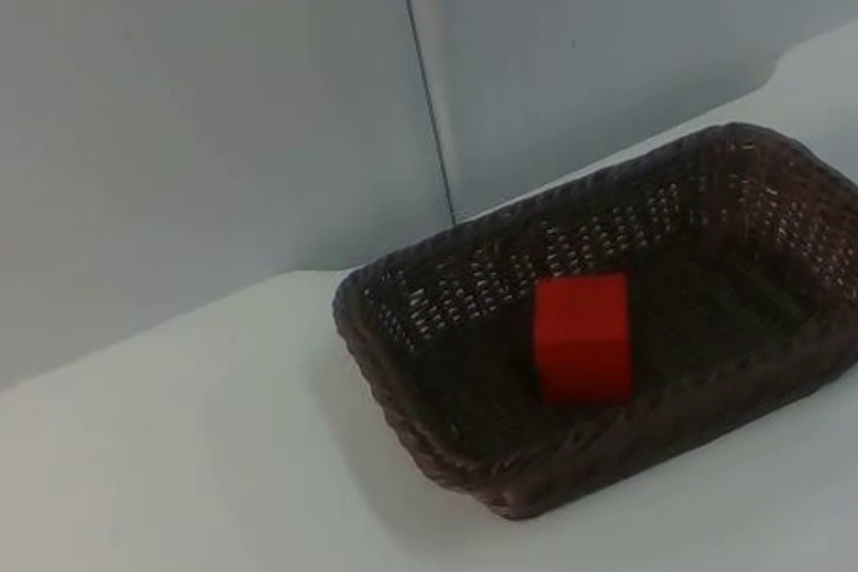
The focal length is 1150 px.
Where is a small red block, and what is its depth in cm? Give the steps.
Pixel: (582, 313)
Opposite edges: (578, 278), (586, 403)
Size in pixels = √((586 − 578)² + (403 − 278)²) = 125 px
Real size ≈ 6.8 cm
Distance from the camera = focal length × real size ÷ size in pixels = 1150 × 6.8 ÷ 125 = 62.6 cm
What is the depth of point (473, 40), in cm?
75.5
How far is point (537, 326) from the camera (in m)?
0.608
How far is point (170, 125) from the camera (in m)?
0.690
